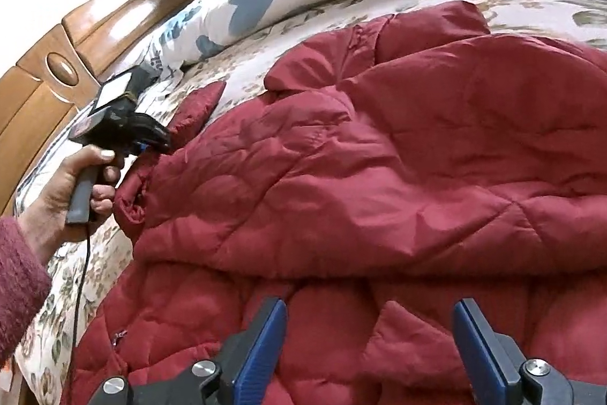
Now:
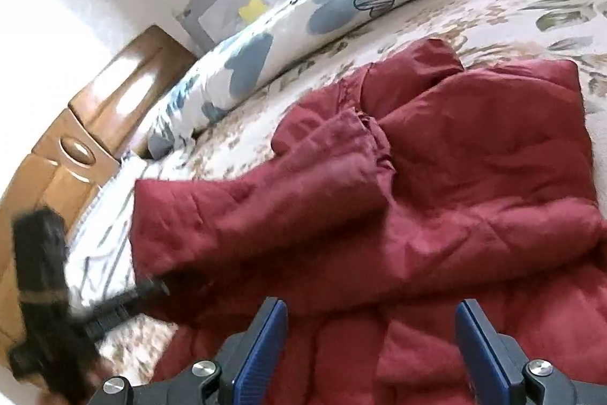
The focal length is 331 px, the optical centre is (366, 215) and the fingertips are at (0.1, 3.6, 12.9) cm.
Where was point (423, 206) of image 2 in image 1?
[439, 174]
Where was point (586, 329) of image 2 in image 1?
out of view
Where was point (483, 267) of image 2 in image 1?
[508, 256]
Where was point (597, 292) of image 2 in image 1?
out of view
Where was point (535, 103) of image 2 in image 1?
[581, 84]
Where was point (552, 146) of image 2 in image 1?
[593, 136]
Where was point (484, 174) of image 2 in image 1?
[514, 150]
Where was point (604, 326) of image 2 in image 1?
out of view
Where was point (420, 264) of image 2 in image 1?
[433, 239]
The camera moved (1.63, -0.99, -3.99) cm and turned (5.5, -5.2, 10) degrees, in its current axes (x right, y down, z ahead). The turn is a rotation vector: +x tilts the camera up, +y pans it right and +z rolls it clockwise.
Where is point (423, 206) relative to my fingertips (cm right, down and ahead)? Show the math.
In image 1: (439, 174)
Lens distortion: small
Corrected for the turn = (439, 174) rotated by (-5.5, 5.2, -10) degrees = (465, 190)
Parallax in x = 465 − 423 = 42 px
Pixels from centre = 465 − 366 = 99 px
Depth = (focal length × move right − pixels from centre × move ahead) ÷ parallax = (331 × 1.63 − 99 × (-3.99)) ÷ 42 = (539.53 − (-395.01)) ÷ 42 = 934.54 ÷ 42 = 22.3 cm
Right of the camera = (x − centre x) × depth ÷ focal length = (423 − 366) × 22.3 ÷ 331 = 3.8 cm
Down from the camera = (y − centre y) × depth ÷ focal length = (206 − 215) × 22.3 ÷ 331 = -0.6 cm
Offset = (right, down, depth) − fingertips = (3.8, -0.6, 22.3) − (0.1, 3.6, 12.9) = (3.7, -4.2, 9.4) cm
Would closing now pinch that exact spot? no
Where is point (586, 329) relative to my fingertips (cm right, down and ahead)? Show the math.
In image 1: out of view, so can't triangulate
Estimated depth ≈ 12.5 cm
Right of the camera ≈ 10.5 cm
Down from the camera ≈ 5.4 cm
Offset = (right, down, depth) − fingertips = (10.5, 5.4, 12.5) − (0.1, 3.6, 12.9) = (10.4, 1.8, -0.4) cm
Would closing now pinch that exact spot? no
